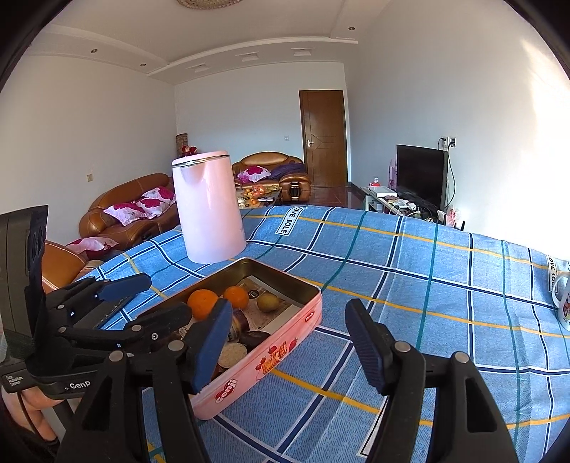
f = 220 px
camera to the blue checked cloth at x=427, y=285 distance pls
0.293 metres
camera to the spot at x=202, y=269 distance pls
0.402 metres
camera to the spot at x=439, y=213 distance pls
1.215 metres
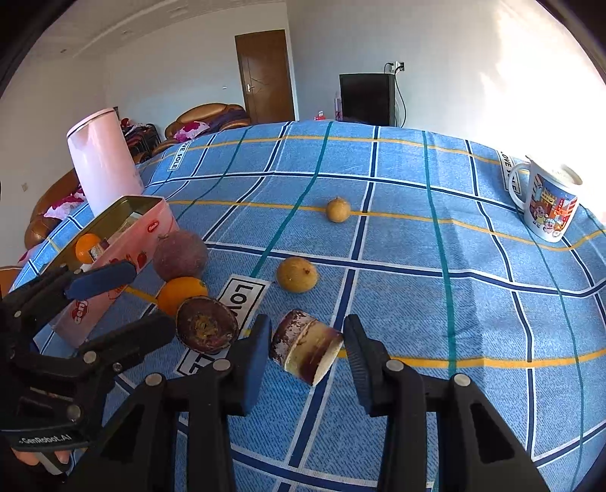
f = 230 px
camera to the spot at x=461, y=182 distance pls
0.261 metres
camera to the spot at x=263, y=280 distance pls
0.185 metres
camera to the blue plaid cloth at x=417, y=302 distance pls
0.151 metres
